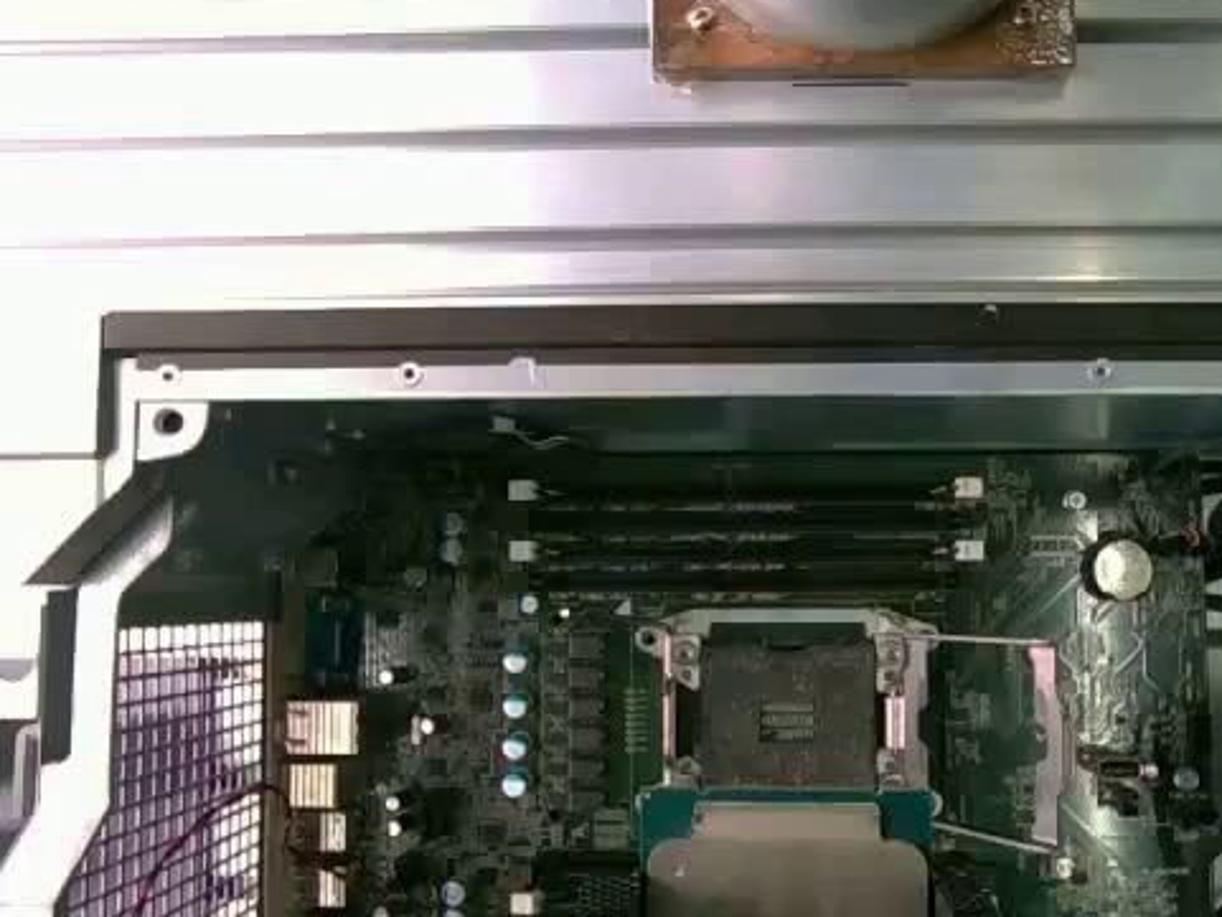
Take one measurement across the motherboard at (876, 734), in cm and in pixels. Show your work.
Physical size ≈ 30.1 cm
Edges: (288, 724), (1207, 740)
Apparent size = √((1207 - 288)² + (740 - 724)²) = 919 px
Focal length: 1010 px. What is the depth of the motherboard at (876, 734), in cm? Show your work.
Distance from the camera = focal length × physical size / apparent size = 1010 × 30.1 / 919 = 33.1 cm
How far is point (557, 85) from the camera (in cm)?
38.2
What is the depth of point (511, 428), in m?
0.313
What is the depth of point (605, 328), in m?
0.201
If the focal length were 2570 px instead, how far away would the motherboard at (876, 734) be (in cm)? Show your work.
Distance from the camera = focal length × physical size / apparent size = 2570 × 30.1 / 919 = 84.2 cm
